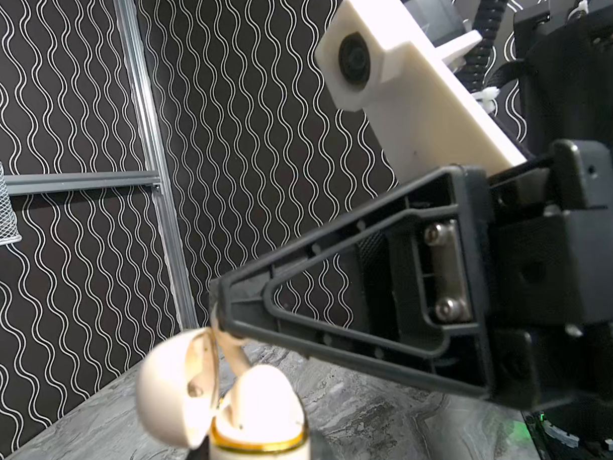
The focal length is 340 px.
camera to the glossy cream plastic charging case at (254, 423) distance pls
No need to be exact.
7 cm
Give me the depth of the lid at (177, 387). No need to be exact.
7 cm
